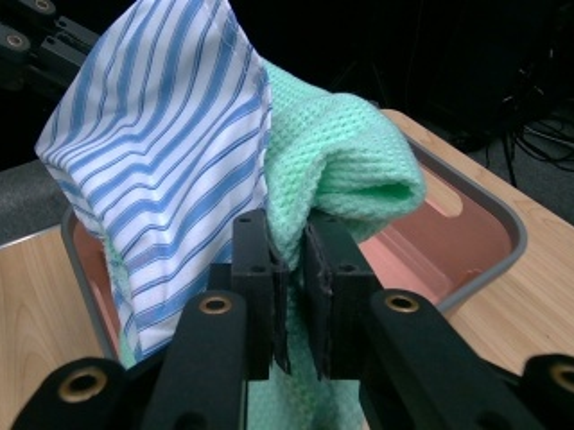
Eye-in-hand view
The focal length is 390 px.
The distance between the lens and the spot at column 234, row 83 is 10.3 cm.
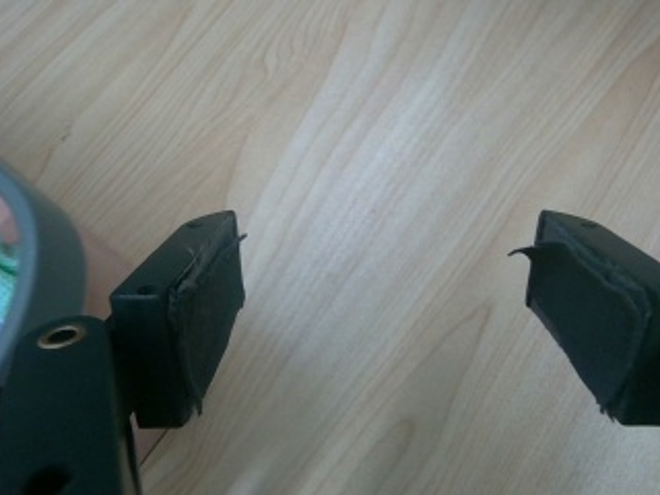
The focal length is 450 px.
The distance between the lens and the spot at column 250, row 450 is 15.9 cm.
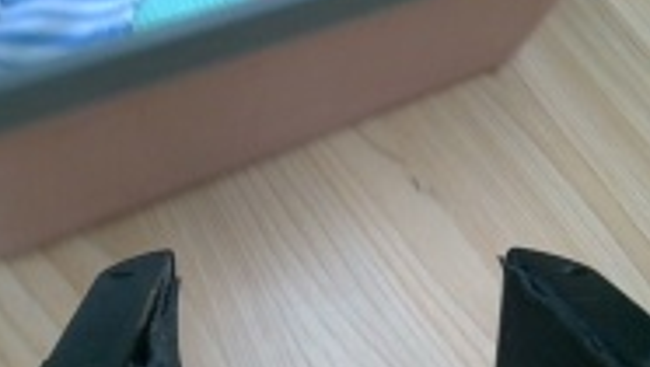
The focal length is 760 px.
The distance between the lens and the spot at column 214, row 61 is 18.0 cm.
